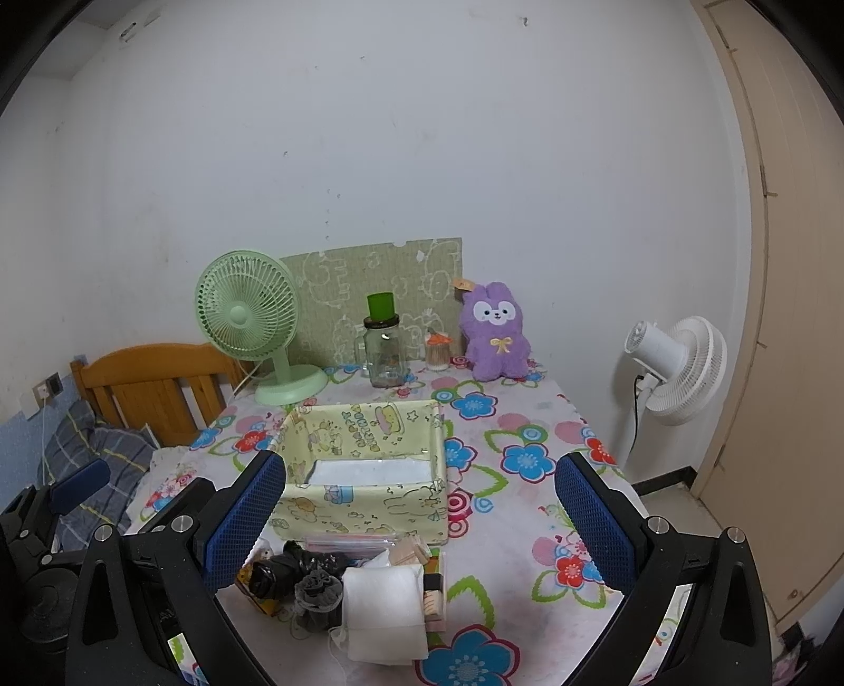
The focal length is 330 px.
The true width of the purple plush rabbit is 0.126 m.
The z-distance from the camera to the white floor fan is 0.601 m.
For the white foam roll versus the yellow cartoon-print fabric box, the deeper object is the yellow cartoon-print fabric box.
